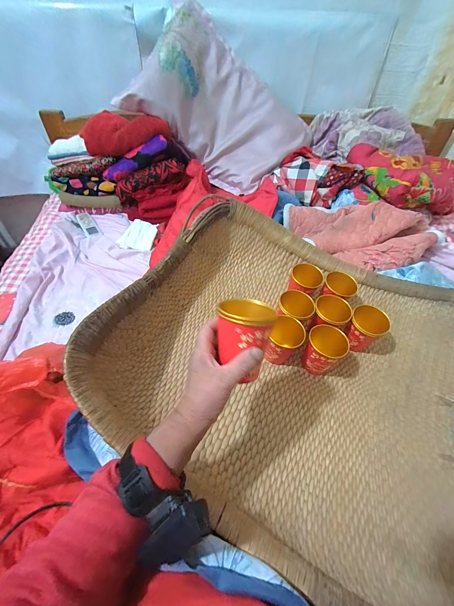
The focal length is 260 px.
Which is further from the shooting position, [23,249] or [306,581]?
[23,249]

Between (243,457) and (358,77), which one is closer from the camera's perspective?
(243,457)

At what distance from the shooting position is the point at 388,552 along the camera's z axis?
1.092 feet

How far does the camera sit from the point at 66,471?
1.345ft

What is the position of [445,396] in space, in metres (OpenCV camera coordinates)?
(0.403, 0.173, 0.475)

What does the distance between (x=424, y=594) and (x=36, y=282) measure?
977 mm

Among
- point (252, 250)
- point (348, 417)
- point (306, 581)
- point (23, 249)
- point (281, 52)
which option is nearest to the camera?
point (306, 581)

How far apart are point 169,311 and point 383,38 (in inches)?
55.48

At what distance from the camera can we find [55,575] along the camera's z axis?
0.678 feet

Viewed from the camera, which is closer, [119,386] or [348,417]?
[119,386]

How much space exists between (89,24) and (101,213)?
0.81m

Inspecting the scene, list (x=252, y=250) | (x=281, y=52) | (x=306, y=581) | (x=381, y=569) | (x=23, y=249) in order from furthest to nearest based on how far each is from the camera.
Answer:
(x=281, y=52) > (x=23, y=249) > (x=252, y=250) > (x=381, y=569) > (x=306, y=581)

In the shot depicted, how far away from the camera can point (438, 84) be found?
1.13m

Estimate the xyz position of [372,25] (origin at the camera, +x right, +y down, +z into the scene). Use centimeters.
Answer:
(56.7, -108.6, 100.9)

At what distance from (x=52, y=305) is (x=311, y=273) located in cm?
70.0

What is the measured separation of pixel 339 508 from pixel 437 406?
261mm

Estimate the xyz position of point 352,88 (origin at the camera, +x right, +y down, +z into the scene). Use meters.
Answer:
(0.554, -0.943, 1.137)

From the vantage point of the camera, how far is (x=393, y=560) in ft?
1.07

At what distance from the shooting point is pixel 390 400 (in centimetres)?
49.1

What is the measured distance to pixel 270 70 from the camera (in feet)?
3.44

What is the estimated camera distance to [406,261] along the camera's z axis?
2.445ft

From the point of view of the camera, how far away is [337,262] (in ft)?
2.15

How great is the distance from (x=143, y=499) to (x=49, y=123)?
4.563 ft
